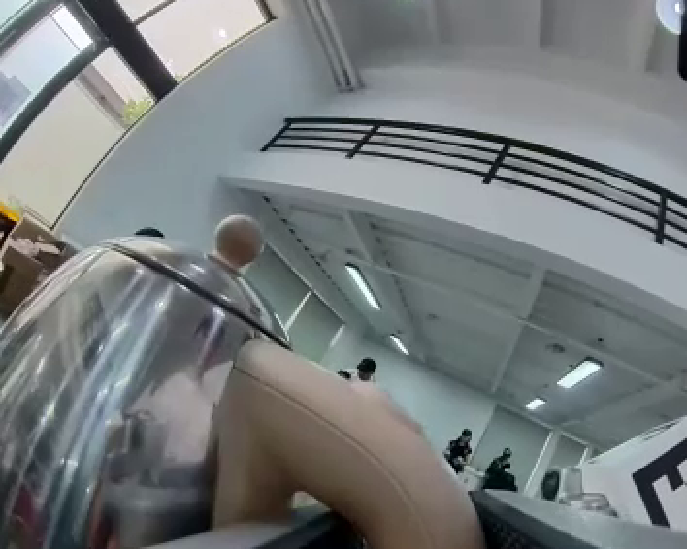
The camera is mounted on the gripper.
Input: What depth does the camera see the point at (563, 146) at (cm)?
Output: roughly 240.6 centimeters
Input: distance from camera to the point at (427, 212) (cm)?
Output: roughly 226.0 centimeters
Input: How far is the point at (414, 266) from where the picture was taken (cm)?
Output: roughly 356.9 centimeters
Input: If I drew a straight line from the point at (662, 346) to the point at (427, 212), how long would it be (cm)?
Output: roughly 256.8 centimeters
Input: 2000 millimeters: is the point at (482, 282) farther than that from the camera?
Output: yes
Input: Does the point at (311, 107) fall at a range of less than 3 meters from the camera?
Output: no
